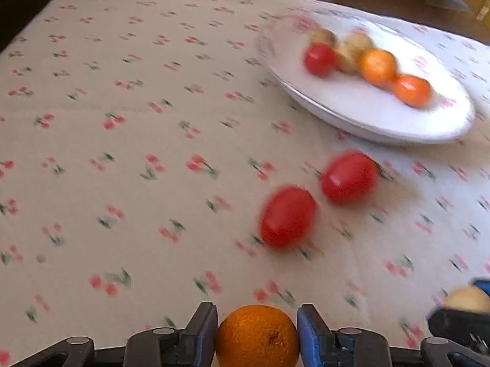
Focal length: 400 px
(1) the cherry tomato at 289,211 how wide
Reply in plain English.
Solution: The true width of the cherry tomato at 289,211 is 1.0 inches.
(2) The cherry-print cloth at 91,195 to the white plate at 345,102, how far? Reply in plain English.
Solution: The distance of the cherry-print cloth at 91,195 from the white plate at 345,102 is about 7.9 inches.
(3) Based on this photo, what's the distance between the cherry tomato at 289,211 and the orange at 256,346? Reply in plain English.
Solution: Taking depth into account, the cherry tomato at 289,211 and the orange at 256,346 are 3.3 inches apart.
